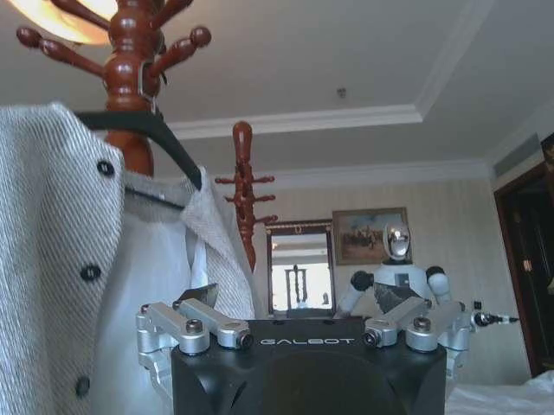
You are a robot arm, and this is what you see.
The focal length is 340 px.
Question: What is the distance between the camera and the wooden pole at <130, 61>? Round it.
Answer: 54 centimetres, roughly.

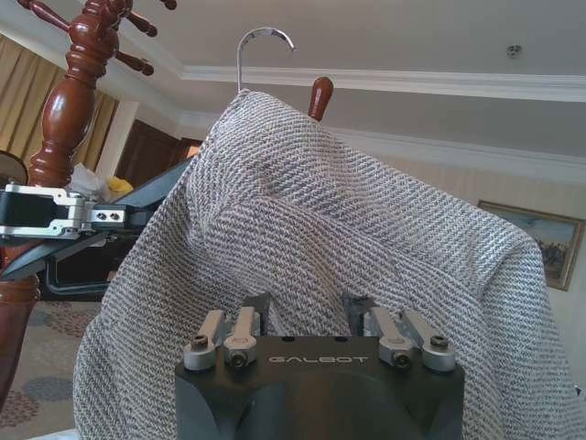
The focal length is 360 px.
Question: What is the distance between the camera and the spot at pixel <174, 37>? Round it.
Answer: 338 centimetres, roughly.

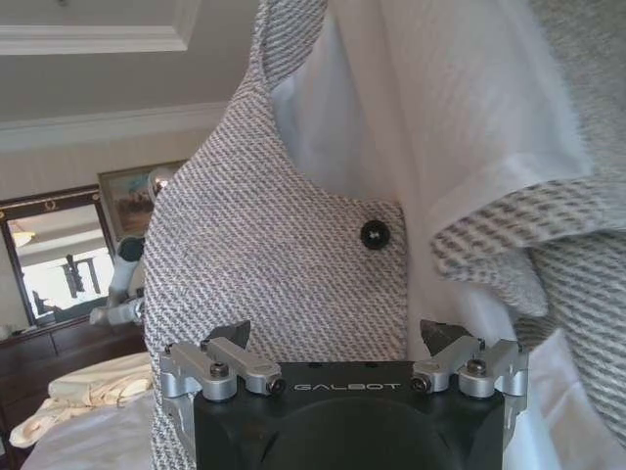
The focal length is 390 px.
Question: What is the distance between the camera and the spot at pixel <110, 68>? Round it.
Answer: 273 centimetres, roughly.

